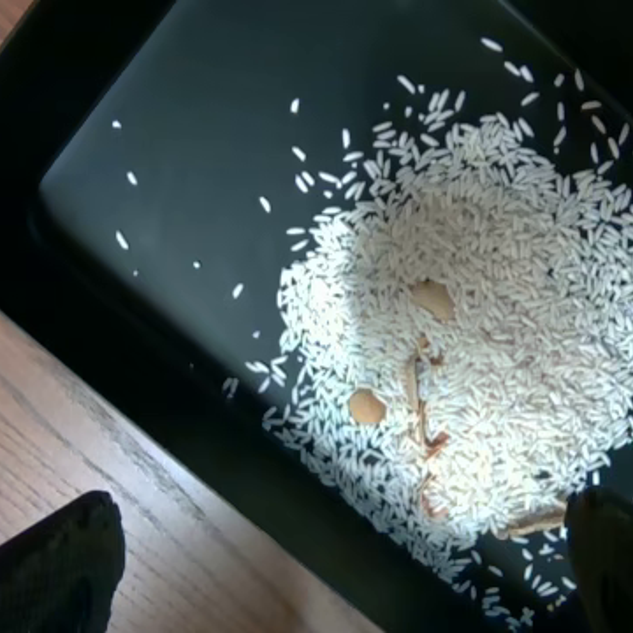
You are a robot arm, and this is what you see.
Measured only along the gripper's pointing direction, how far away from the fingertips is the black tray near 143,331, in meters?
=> The gripper's remaining advance to be level with the black tray near 143,331 is 0.113 meters.
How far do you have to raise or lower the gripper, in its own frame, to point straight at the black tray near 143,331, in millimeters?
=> The TCP, moving up or down in gripper coordinates to center on the black tray near 143,331, needs to go 23 millimeters down.
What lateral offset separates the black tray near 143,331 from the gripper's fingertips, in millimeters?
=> The lateral shift required before the jaws line up with the black tray near 143,331 is 71 millimeters left.
